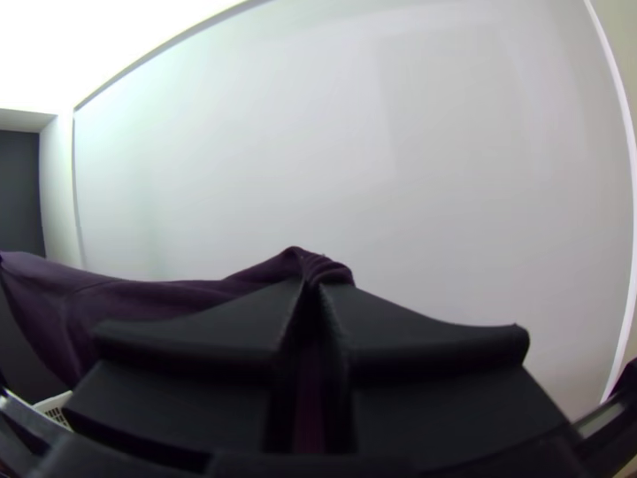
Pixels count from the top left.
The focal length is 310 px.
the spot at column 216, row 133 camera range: 724 mm
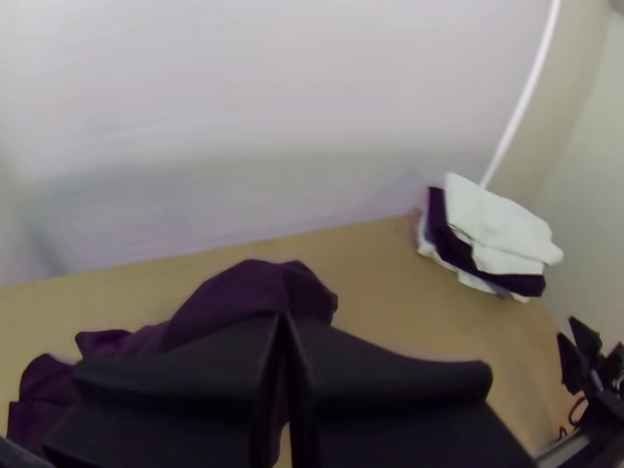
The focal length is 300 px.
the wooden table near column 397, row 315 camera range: 512 mm
